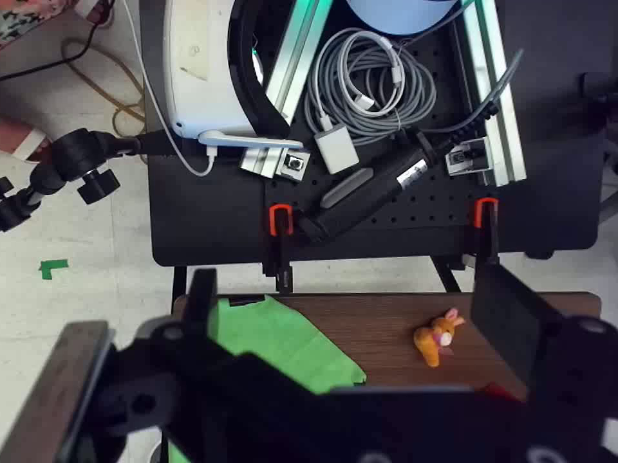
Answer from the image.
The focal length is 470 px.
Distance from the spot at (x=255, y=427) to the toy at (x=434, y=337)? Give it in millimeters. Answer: ~651 millimeters
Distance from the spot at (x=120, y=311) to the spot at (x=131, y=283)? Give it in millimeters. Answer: ~87 millimeters
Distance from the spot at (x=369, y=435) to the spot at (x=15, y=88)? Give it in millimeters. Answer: ~1470 millimeters
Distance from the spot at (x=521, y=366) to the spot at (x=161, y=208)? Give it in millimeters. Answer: ~513 millimeters
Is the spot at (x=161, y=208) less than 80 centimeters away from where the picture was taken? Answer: Yep
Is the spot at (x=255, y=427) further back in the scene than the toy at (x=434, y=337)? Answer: Nope
